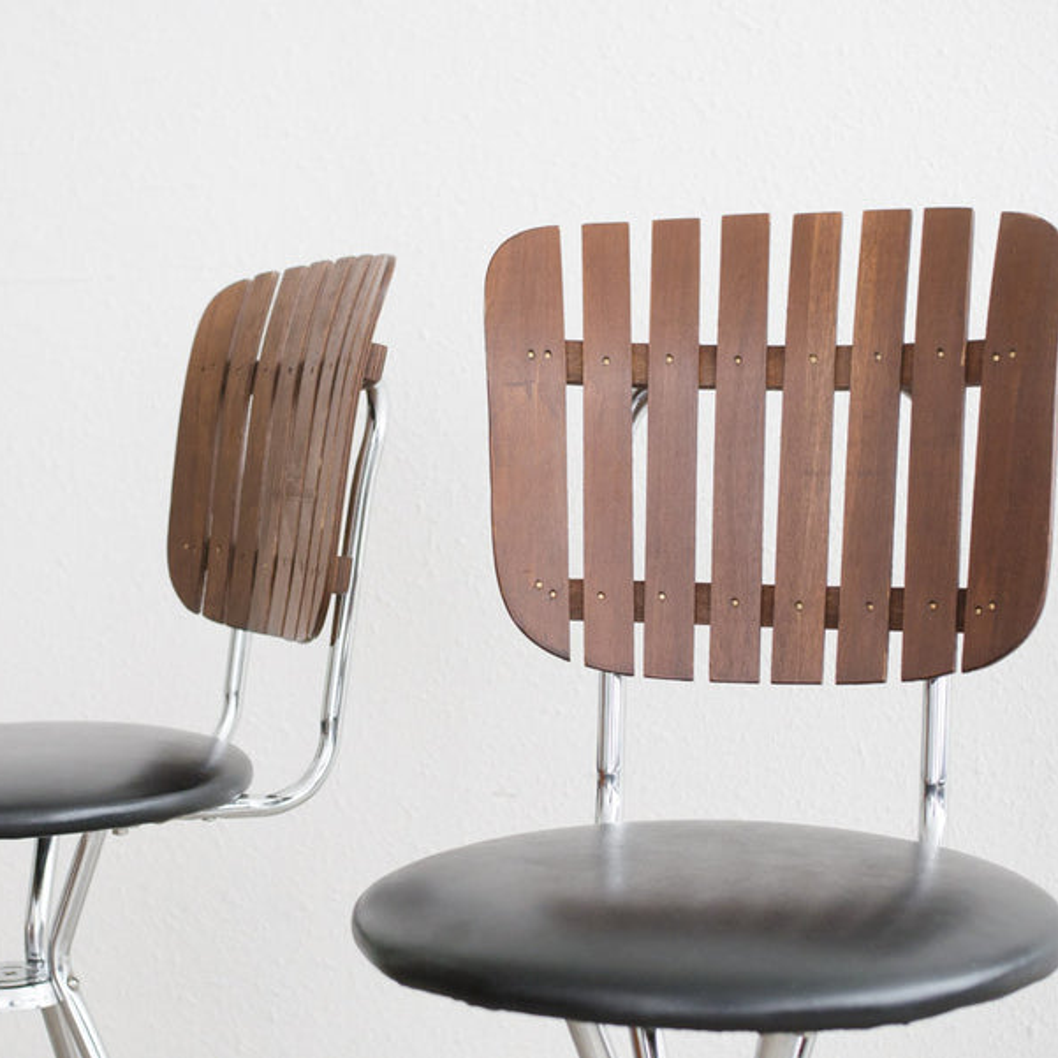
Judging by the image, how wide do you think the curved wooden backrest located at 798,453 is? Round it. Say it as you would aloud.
one foot
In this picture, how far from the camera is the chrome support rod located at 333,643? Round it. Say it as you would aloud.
five feet
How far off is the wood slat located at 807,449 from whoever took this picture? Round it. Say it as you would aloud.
five feet
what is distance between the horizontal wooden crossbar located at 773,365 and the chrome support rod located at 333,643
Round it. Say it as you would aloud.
one foot
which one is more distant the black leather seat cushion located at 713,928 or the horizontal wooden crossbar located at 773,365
the horizontal wooden crossbar
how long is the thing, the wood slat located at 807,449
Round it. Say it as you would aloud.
one foot
